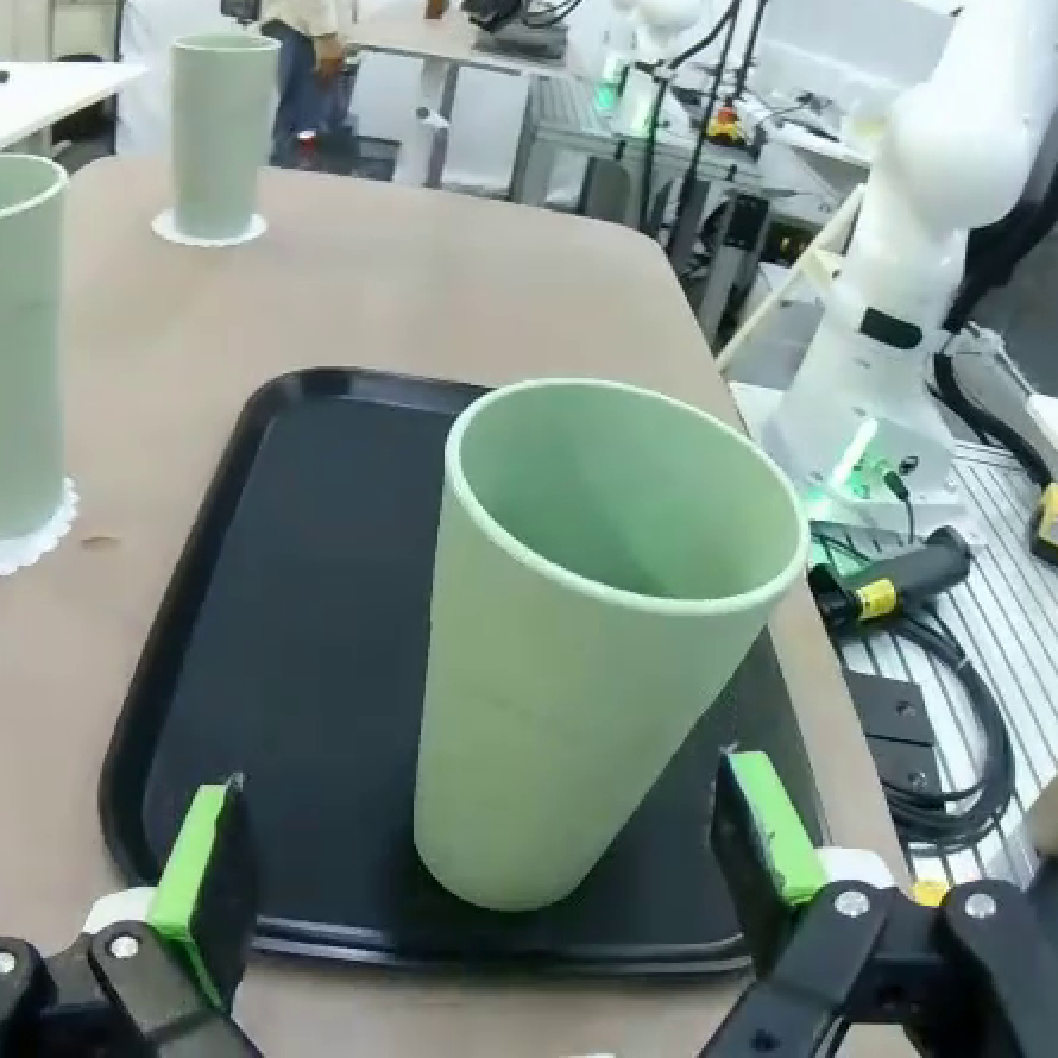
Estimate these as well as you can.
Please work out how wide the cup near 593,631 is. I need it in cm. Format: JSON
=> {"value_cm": 7.1}
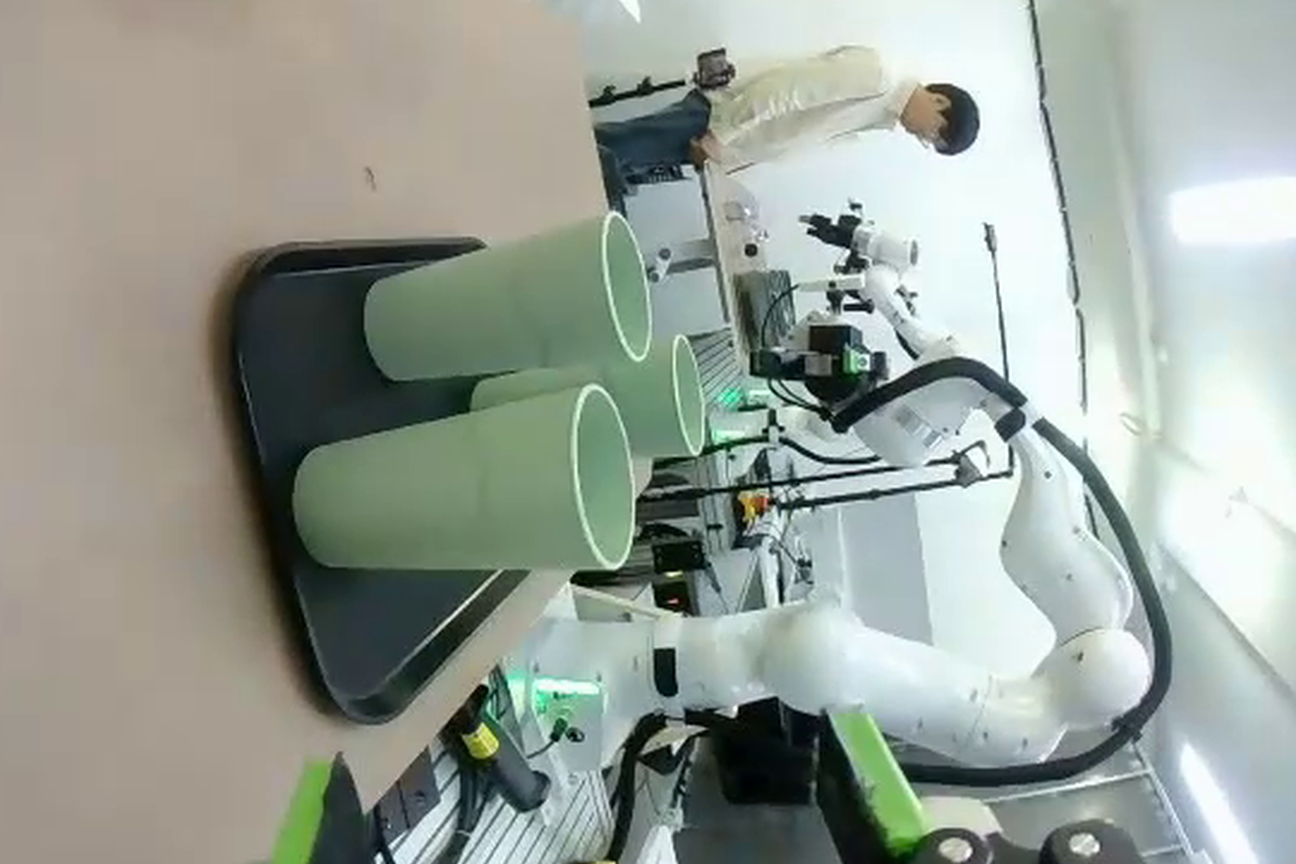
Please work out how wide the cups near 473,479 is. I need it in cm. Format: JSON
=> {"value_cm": 7.1}
